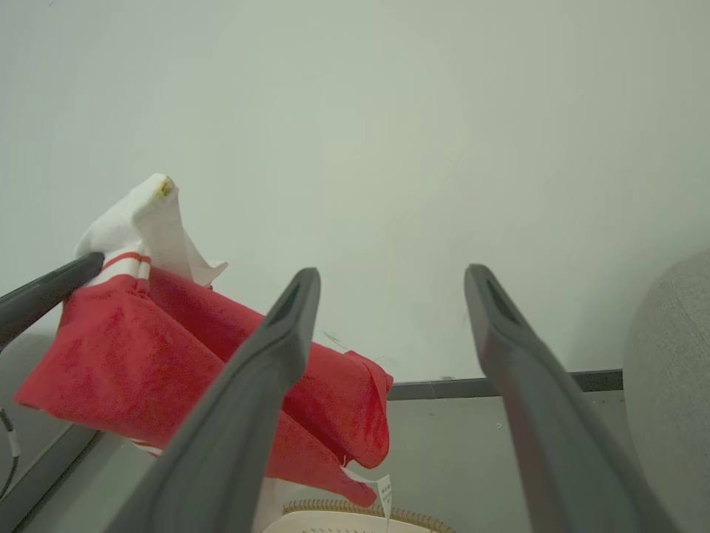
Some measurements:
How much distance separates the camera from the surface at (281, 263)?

Looks like 629 mm.

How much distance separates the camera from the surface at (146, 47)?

Looks like 488 mm.

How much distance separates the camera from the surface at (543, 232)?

Looks like 469 mm.

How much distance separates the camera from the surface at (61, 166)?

Looks like 652 mm.

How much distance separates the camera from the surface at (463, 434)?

Looks like 633 mm.

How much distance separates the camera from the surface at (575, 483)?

Looks like 52 mm.

